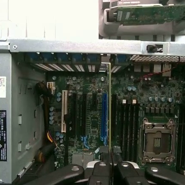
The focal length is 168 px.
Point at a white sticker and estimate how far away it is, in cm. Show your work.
Position in the image: (0, 86)
Edges: (0, 76), (0, 97)
Span in the image = 97 − 76 = 21 px
Real span ≈ 2.6 cm
Distance = focal length × real span / span in the image = 168 × 2.6 / 21 = 20.8 cm
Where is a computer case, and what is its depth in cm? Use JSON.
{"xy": [25, 51], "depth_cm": 19.6}
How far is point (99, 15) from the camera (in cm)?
35.6
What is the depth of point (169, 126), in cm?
34.9
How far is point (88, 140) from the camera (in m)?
0.352
